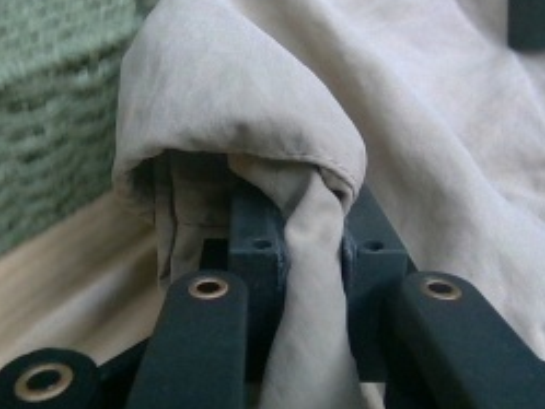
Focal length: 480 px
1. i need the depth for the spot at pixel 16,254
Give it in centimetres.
Approximately 16.6 cm.
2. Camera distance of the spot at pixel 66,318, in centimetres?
Approximately 15.8 cm.
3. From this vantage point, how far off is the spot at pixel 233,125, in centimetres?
Depth: 8.5 cm.
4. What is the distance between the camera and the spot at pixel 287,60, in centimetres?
About 9.4 cm from the camera.
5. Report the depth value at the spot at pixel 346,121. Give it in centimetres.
Around 9.3 cm.
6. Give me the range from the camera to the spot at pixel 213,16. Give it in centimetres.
9.4 cm, roughly.
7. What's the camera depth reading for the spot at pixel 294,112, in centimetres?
It's 8.7 cm away.
